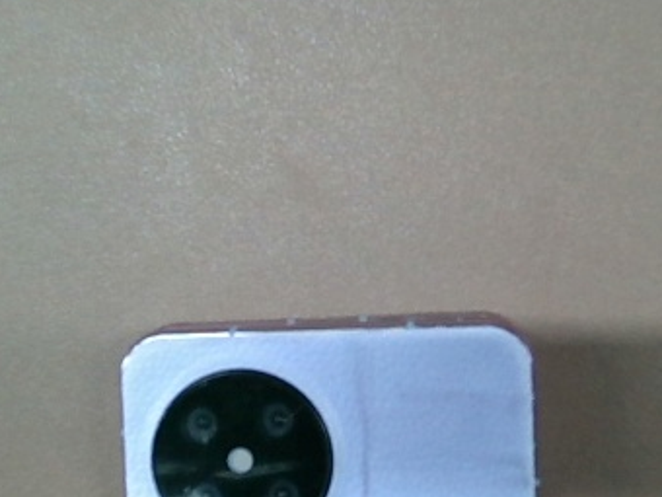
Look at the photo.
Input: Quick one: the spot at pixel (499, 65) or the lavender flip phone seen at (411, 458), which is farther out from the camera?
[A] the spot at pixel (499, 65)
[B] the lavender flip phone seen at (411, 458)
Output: [A] the spot at pixel (499, 65)
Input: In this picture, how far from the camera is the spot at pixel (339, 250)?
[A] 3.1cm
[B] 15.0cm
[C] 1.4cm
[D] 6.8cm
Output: [B] 15.0cm
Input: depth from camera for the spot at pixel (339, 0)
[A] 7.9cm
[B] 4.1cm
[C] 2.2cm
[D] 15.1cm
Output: [D] 15.1cm
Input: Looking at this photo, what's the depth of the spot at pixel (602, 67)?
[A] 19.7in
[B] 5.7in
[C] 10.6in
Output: [B] 5.7in
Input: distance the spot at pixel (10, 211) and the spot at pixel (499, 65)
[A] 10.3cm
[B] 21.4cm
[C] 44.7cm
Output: [A] 10.3cm
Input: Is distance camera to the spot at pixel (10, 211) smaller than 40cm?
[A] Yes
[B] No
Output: [A] Yes
